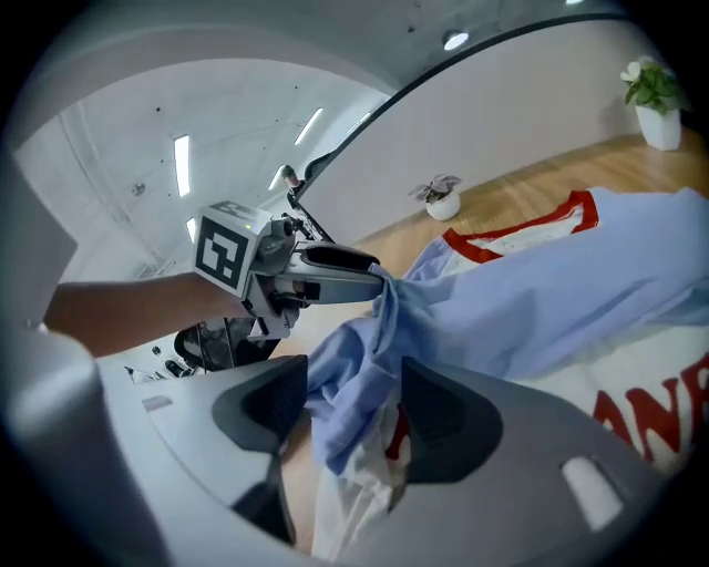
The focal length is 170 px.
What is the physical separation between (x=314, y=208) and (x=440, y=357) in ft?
1.803

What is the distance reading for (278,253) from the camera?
0.162 metres

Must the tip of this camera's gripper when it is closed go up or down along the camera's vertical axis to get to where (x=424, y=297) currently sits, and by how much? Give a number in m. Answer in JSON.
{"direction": "up", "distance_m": 0.031}

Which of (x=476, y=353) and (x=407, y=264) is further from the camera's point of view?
(x=407, y=264)

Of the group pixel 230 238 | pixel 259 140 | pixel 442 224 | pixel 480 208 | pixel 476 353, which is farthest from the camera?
pixel 259 140

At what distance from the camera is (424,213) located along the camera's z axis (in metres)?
0.365

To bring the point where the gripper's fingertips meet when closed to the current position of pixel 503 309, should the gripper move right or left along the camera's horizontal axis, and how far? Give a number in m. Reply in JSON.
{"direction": "right", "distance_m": 0.116}

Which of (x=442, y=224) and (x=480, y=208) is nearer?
(x=480, y=208)

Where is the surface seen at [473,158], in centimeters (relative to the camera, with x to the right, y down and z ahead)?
(24.3, -24.2, 25.8)

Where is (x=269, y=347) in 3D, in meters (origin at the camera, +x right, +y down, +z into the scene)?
(-0.397, 0.329, 0.700)

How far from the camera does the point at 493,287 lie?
120mm

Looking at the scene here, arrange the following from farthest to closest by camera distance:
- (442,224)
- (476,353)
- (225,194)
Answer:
(225,194) → (442,224) → (476,353)

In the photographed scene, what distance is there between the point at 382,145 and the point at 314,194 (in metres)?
0.260

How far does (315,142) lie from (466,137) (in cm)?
579.7

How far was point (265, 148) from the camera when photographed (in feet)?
12.101

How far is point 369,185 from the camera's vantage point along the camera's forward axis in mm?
403

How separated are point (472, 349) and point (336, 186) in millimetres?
482

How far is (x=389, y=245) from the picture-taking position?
1.210 ft

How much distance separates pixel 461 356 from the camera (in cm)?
10.2

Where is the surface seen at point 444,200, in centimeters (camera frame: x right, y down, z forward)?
(15.2, -12.8, 25.1)

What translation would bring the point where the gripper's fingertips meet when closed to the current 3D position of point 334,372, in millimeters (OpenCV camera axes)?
(-15, 49, 57)

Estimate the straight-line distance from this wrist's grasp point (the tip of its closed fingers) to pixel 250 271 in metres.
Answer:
0.106

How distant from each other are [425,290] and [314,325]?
0.772 feet

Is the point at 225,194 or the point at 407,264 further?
the point at 225,194

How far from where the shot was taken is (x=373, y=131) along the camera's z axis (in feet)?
0.988

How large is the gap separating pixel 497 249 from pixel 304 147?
632.1 cm

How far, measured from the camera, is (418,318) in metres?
0.138
